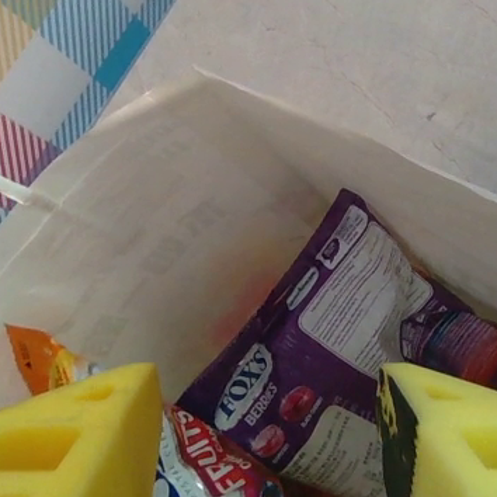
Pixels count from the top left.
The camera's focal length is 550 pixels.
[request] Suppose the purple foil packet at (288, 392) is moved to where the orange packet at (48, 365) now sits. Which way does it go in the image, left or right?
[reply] left
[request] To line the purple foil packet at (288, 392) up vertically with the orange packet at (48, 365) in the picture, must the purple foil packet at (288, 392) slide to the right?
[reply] no
